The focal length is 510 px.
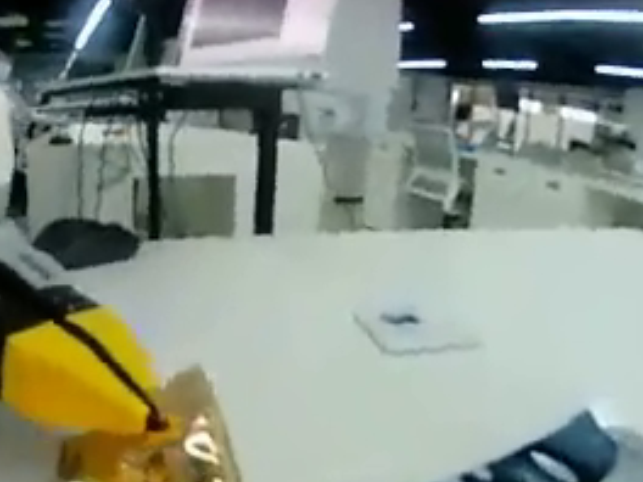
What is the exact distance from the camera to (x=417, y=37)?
18.643 ft

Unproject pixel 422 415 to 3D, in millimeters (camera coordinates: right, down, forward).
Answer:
(50, 82, 232)

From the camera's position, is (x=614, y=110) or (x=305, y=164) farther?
(x=614, y=110)

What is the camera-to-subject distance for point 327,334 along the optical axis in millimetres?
313

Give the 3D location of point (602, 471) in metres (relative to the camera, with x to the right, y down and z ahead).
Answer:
(0.126, 0.095, 0.183)

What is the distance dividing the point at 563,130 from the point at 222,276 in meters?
5.65

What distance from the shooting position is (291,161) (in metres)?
2.11

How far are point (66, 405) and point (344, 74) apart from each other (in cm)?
489.4

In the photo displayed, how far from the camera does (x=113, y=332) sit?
16.9cm

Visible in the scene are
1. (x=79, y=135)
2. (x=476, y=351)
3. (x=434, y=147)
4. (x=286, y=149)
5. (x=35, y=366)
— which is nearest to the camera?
(x=35, y=366)

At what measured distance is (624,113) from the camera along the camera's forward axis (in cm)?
491.2

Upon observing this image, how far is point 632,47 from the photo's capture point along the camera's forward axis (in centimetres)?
466.1

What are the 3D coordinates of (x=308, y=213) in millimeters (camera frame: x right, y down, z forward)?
(-56, -120, 2195)

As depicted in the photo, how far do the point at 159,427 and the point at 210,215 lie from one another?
6.408 ft

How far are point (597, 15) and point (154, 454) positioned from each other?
5.65m

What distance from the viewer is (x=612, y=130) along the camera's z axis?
499.6cm

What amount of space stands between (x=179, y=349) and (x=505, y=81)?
605.7cm

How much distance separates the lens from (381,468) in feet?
0.62

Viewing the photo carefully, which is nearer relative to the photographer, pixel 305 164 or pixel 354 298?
pixel 354 298

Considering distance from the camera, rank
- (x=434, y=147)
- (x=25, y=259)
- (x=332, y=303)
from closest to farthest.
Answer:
1. (x=25, y=259)
2. (x=332, y=303)
3. (x=434, y=147)

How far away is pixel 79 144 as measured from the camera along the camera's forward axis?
5.339 feet

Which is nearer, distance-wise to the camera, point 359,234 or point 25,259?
point 25,259

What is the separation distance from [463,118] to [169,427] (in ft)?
18.97
